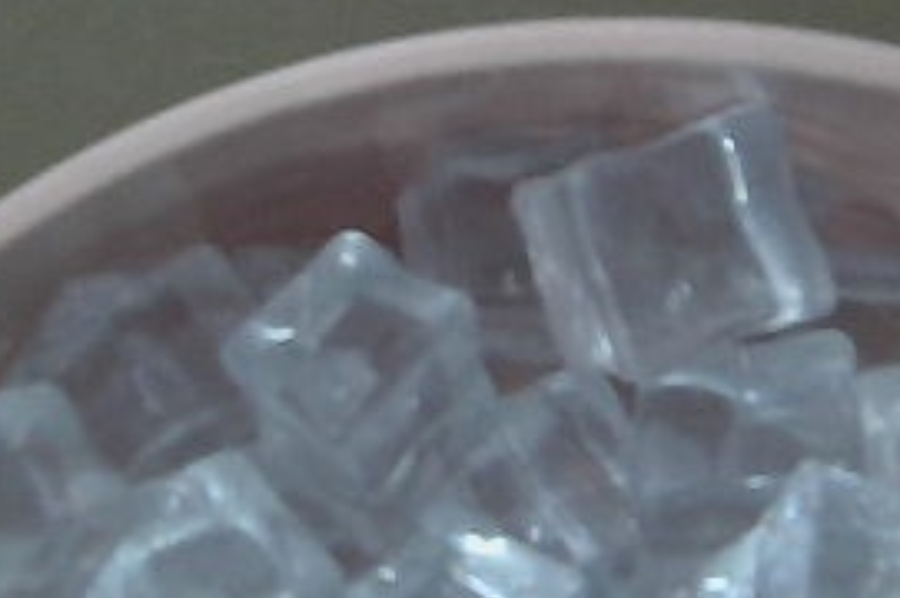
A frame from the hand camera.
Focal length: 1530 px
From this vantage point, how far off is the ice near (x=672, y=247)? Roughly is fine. 16 centimetres.
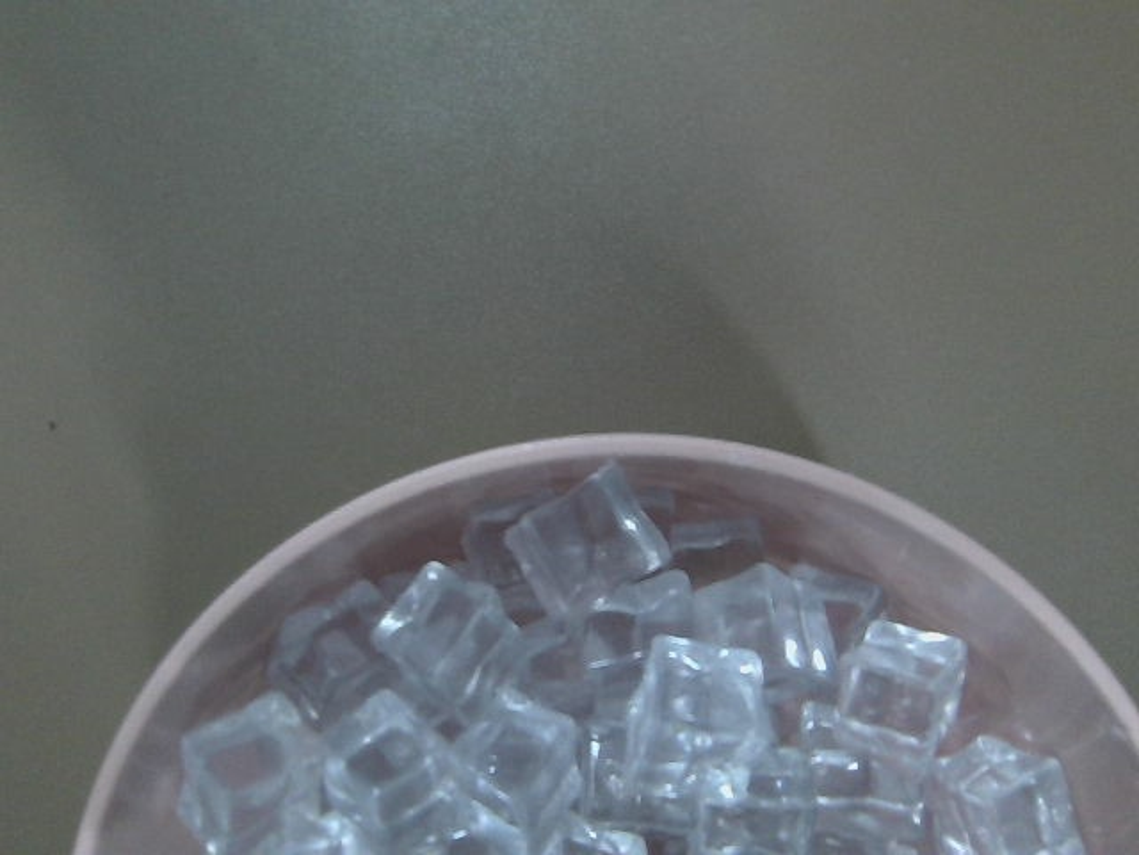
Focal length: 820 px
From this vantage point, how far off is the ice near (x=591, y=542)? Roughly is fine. 17 centimetres.
